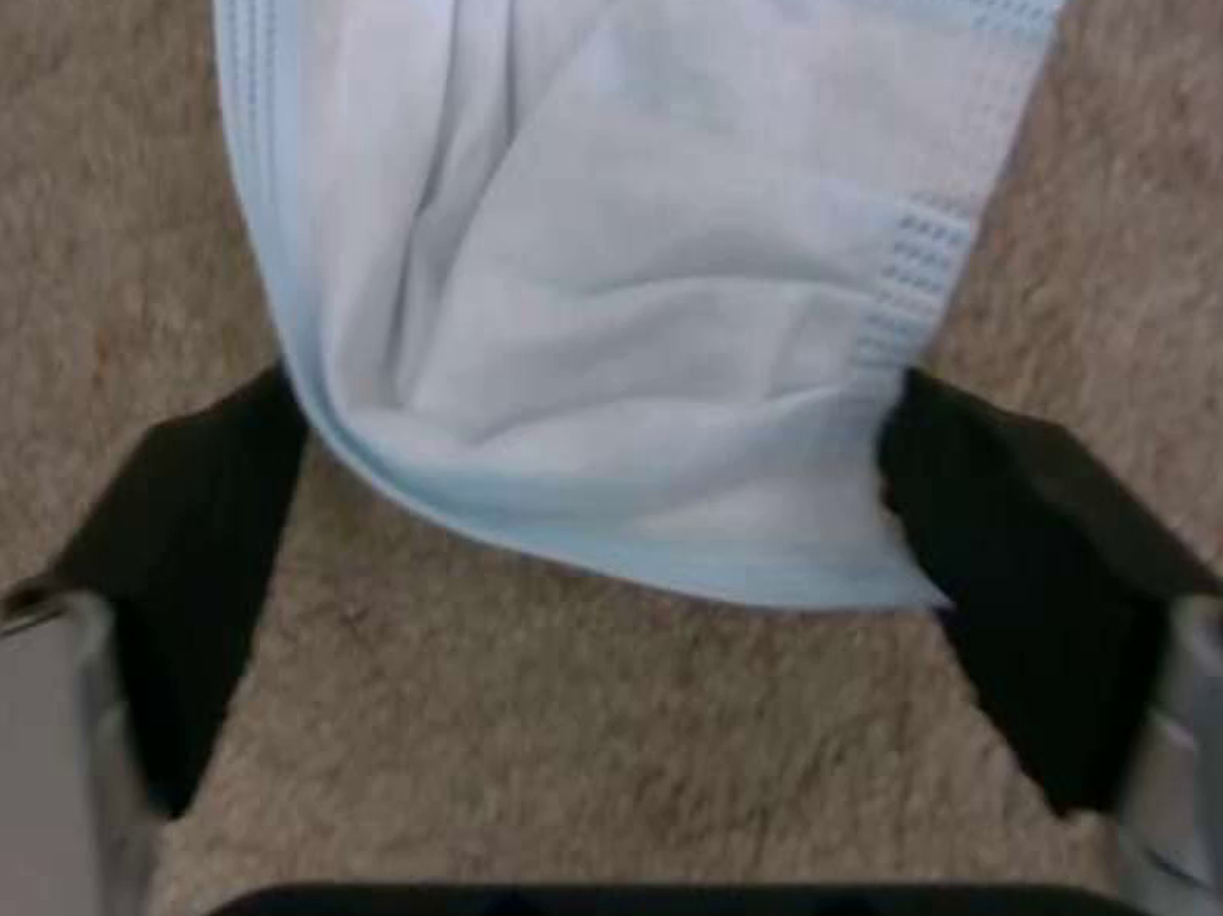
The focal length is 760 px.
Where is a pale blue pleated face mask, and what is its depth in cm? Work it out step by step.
Location: (623, 128)
Edge pixels: (246, 218), (979, 218)
Span in pixels = 979 − 246 = 733 px
True span ≈ 11.5 cm
Distance = focal length × true span ÷ span in pixels = 760 × 11.5 ÷ 733 = 11.9 cm
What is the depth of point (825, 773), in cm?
13.1
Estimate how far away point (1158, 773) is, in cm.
7.4
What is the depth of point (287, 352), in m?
0.116
